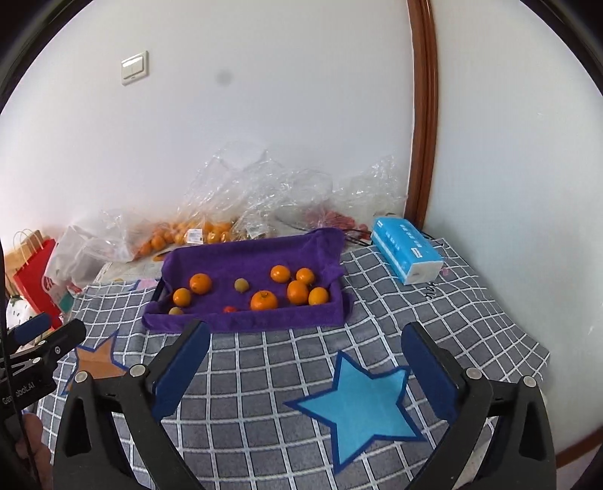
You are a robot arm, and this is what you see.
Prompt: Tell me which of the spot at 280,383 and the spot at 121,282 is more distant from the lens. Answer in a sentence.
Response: The spot at 121,282 is the farther one.

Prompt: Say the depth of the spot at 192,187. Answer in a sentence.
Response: Its depth is about 19.7 inches.

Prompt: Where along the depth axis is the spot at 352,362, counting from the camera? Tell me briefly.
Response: 11.5 inches from the camera.

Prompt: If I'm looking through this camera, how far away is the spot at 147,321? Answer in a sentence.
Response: I'd estimate 12.4 inches.

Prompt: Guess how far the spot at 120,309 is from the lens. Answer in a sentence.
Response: Its depth is about 14.2 inches.

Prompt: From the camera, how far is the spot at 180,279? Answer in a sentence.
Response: It's 17.0 inches away.

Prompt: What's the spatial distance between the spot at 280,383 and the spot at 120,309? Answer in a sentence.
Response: They're about 14.5 inches apart.

